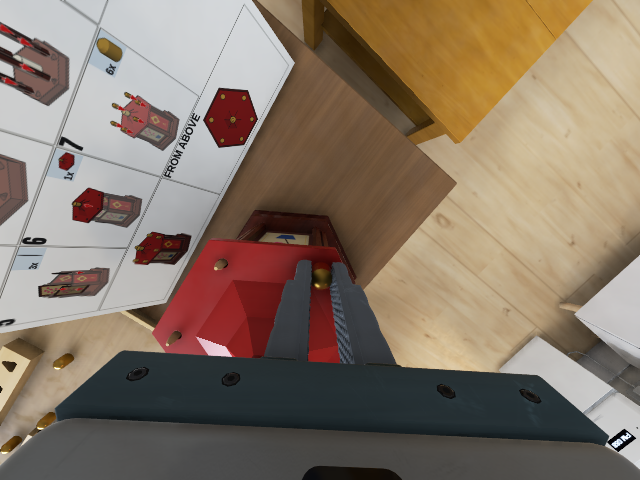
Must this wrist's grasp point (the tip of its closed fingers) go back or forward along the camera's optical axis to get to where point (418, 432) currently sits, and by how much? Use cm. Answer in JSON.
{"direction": "back", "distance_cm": 15.0}

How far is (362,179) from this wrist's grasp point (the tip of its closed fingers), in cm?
21.5

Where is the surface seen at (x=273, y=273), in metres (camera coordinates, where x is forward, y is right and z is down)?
(0.212, -0.041, 0.029)

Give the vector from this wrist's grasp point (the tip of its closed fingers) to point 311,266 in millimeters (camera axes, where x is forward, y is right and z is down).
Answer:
(-11, -8, -8)

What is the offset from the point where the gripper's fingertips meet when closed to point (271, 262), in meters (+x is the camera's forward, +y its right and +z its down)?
(0.003, -0.043, -0.010)

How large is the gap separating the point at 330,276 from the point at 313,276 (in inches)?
0.53

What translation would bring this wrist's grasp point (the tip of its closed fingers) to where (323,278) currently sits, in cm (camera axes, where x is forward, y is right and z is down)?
(-2.0, 0.2, 0.0)

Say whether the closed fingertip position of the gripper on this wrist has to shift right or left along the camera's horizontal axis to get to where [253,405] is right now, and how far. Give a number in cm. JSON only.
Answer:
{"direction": "left", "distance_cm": 1.6}

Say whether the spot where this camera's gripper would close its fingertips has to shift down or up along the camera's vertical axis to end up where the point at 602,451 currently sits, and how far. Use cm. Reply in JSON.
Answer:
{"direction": "down", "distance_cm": 1.7}

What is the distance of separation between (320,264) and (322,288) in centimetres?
2.1

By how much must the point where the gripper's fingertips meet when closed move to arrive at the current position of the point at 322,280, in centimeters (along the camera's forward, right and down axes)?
(-2.0, 0.1, 0.2)

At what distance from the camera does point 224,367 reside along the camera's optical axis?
0.068m

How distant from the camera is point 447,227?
1.163m

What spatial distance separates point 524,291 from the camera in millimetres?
1251

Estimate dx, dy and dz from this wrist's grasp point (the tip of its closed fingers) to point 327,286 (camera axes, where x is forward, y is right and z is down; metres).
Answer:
(-0.017, 0.005, 0.007)

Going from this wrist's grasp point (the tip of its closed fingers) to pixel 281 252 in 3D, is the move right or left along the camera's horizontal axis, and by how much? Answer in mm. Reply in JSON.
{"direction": "left", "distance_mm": 34}

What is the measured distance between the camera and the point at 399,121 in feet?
3.439

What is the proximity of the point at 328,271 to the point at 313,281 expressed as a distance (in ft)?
0.046

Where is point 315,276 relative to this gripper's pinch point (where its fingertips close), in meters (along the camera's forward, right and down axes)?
(-0.019, -0.004, -0.001)

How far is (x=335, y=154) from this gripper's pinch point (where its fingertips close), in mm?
223
